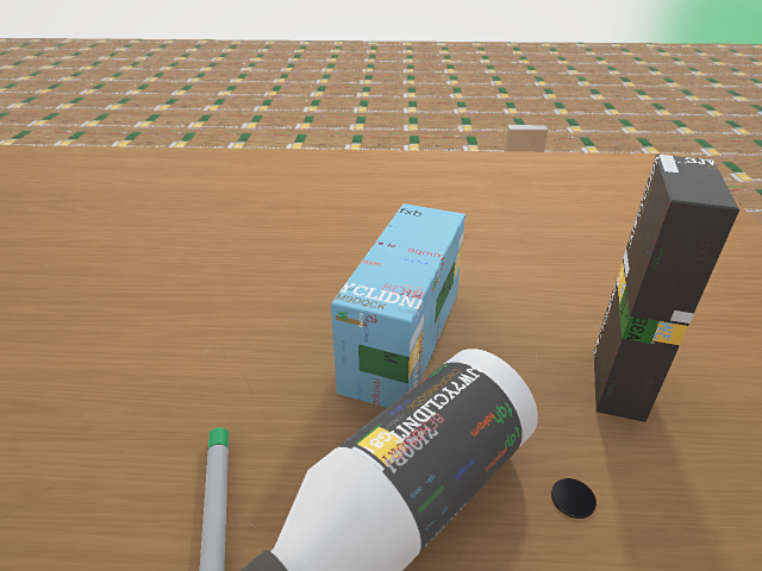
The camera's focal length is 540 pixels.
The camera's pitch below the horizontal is 36°.
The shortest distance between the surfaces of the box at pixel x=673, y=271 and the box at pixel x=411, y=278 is 10.5 cm.
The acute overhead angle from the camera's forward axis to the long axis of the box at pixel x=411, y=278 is 20°.
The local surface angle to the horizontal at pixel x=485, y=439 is 51°.
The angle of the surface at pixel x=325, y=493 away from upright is 59°.
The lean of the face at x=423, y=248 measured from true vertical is 90°.
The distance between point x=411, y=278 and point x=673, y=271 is 13.7 cm.
